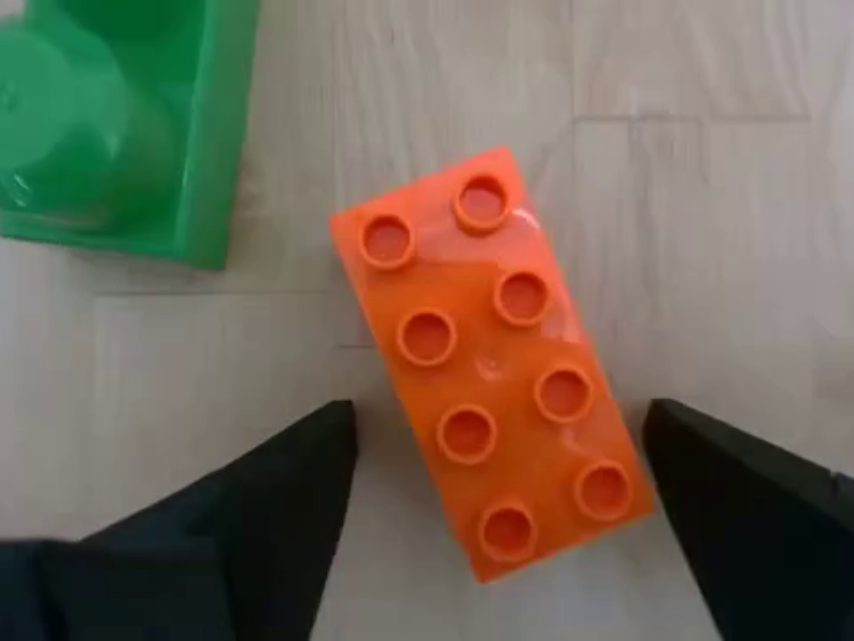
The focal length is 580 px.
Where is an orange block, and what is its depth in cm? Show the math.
Location: (495, 410)
Edge pixels: (415, 180), (568, 548)
Size in pixels = sqrt((568 - 415)^2 + (548 - 180)^2) = 399 px
True size ≈ 5.8 cm
Depth = focal length * true size / size in pixels = 580 * 5.8 / 399 = 8.4 cm
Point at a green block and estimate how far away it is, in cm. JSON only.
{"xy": [102, 116], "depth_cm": 7.6}
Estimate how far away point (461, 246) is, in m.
0.08
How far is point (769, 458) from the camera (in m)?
0.08
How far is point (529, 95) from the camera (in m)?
0.11
